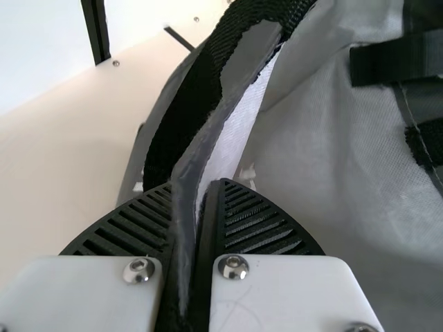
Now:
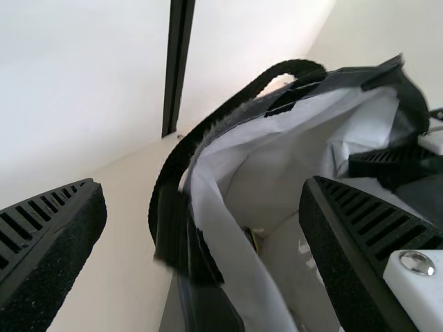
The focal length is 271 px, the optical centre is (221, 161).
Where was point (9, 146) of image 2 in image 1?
out of view
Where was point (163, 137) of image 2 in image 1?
[97, 64]
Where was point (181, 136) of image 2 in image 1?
[117, 63]
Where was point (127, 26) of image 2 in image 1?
out of view
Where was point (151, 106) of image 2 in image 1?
[72, 27]
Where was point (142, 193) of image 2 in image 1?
[80, 121]
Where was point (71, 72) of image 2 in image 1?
out of view
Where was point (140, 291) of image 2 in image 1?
[87, 209]
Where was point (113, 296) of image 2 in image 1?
[62, 215]
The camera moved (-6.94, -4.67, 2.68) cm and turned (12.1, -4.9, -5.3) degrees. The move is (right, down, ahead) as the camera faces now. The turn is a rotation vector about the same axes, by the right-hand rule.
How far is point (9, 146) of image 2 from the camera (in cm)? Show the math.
Match in image 1: out of view, so can't triangulate
Depth by eye ≈ 35.0 cm
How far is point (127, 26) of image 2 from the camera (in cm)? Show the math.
Match in image 1: out of view, so can't triangulate
Depth by eye ≈ 34.4 cm
